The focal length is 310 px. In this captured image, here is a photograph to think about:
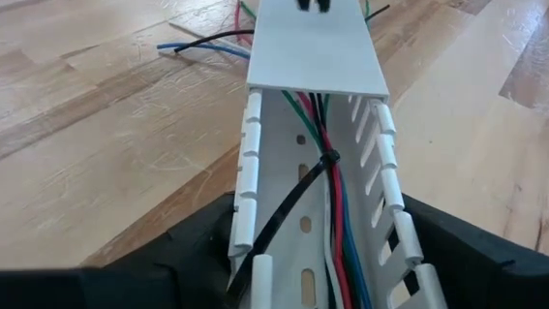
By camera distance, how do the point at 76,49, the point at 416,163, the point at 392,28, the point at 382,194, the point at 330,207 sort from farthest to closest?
the point at 392,28 > the point at 76,49 > the point at 416,163 > the point at 330,207 > the point at 382,194

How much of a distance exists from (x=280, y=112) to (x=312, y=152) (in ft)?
0.089

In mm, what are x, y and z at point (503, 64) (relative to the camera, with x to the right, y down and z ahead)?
(161, -63, 210)

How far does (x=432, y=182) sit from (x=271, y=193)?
76 millimetres

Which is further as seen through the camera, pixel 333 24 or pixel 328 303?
pixel 333 24

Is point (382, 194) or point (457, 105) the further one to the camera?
point (457, 105)

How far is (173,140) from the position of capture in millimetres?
150

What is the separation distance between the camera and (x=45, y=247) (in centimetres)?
11.5

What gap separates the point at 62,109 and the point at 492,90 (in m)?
0.246

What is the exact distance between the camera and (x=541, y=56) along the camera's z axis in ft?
0.722

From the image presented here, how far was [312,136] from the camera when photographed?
0.146 metres

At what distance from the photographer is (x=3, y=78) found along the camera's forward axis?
0.555ft

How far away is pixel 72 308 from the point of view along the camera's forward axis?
37mm

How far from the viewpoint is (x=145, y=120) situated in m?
0.157

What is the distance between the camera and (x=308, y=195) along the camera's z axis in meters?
0.130

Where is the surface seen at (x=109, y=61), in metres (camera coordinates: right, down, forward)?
(-0.095, -0.054, 0.185)

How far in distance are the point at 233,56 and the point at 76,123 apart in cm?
9.4
